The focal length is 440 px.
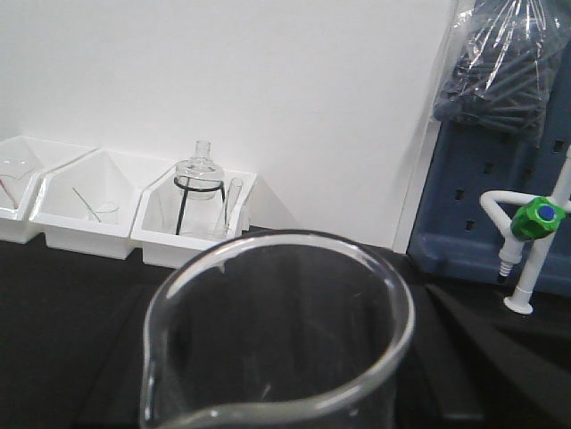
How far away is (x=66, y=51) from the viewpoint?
803 millimetres

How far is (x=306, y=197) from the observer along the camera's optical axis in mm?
863

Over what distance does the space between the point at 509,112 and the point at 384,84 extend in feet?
0.677

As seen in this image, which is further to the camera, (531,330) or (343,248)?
(531,330)

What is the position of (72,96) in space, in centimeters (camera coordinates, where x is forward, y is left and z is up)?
(83.2, 39.6, 19.4)

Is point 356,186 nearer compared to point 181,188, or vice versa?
point 181,188

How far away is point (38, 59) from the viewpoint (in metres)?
0.812

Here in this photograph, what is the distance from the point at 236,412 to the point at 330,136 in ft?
2.525

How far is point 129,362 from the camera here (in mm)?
85

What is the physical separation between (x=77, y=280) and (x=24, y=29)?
48.1 centimetres

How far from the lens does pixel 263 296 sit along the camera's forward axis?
11.3cm

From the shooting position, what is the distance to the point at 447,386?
80mm

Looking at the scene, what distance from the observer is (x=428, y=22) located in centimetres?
74.3

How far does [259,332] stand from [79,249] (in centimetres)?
67.2

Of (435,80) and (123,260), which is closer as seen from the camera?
(123,260)

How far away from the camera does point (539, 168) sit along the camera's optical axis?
0.779m

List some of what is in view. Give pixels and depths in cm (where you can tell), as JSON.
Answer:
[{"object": "clear plastic bag", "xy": [508, 63]}, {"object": "beaker", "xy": [276, 339]}, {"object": "green knob", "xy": [538, 215], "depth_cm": 48.0}, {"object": "blue pegged panel", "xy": [464, 188], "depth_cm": 79.9}]

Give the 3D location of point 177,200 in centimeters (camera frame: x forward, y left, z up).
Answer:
(78.0, 18.8, 0.0)
